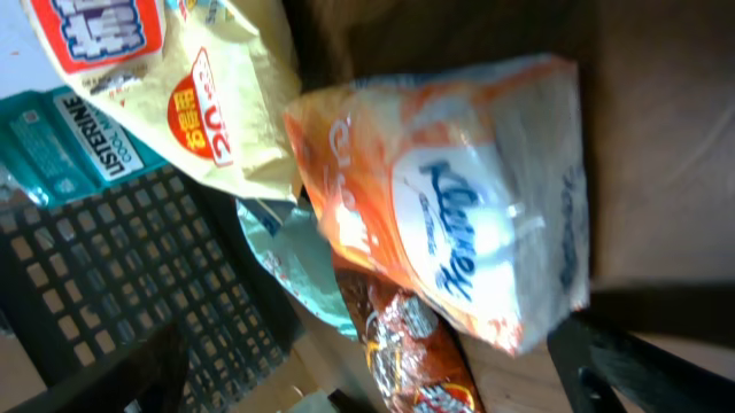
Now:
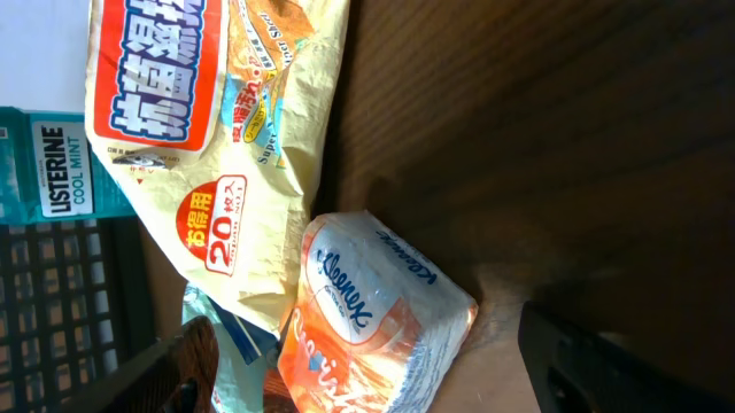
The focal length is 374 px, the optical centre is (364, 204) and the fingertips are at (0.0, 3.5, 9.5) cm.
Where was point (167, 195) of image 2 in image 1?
[151, 107]
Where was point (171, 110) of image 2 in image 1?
[118, 18]
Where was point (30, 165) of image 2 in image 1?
[70, 137]
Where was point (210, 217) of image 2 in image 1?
[199, 112]
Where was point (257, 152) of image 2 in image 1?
[203, 13]
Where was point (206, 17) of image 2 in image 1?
out of view
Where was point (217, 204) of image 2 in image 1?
[200, 96]
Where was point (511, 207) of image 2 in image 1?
out of view
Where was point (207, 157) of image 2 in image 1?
[171, 52]
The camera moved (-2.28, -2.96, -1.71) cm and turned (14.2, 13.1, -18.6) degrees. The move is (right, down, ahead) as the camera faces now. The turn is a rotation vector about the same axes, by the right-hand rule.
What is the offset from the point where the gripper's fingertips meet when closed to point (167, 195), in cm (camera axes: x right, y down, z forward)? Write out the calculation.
Same point in image 1: (151, 107)
Lens distortion: small
Without the rotation = (151, 107) rotated by (-14.2, -13.1, 18.6) degrees = (72, 110)
Disparity in x = 72 - 167 = -95 px
Pixels from centre = 72 - 364 = -292 px
Depth = (focal length * move right - pixels from centre * move ahead) / disparity = (374 * (-2.28) - (-292) * (-1.71)) / (-95) = (-852.72 - 499.32) / (-95) = -1352.04 / (-95) = 14.2 cm
Right of the camera = (x - centre x) * depth / focal length = (167 - 364) * 14.2 / 374 = -7.5 cm
Down from the camera = (y - centre y) * depth / focal length = (195 - 204) * 14.2 / 374 = -0.3 cm
Offset = (right, down, depth) - fingertips = (-7.5, -0.3, 14.2) - (0.0, 3.5, 9.5) = (-7.5, -3.8, 4.7) cm
Would the fingertips close on that exact spot? no
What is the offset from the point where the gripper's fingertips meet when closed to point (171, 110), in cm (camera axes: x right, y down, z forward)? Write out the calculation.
Same point in image 1: (118, 18)
Lens distortion: small
Without the rotation = (118, 18) rotated by (-14.2, -13.1, 18.6) degrees = (82, 18)
Disparity in y = 18 - 110 = -92 px
Pixels from centre = 18 - 204 = -186 px
Depth = (focal length * move down - pixels from centre * move ahead) / disparity = (374 * (-2.96) - (-186) * (-1.71)) / (-92) = (-1107.04 - 318.06) / (-92) = -1425.1 / (-92) = 15.5 cm
Right of the camera = (x - centre x) * depth / focal length = (171 - 364) * 15.5 / 374 = -8.0 cm
Down from the camera = (y - centre y) * depth / focal length = (110 - 204) * 15.5 / 374 = -3.9 cm
Offset = (right, down, depth) - fingertips = (-8.0, -3.9, 15.5) - (0.0, 3.5, 9.5) = (-8.0, -7.4, 6.0) cm
Would the fingertips close on that exact spot? no
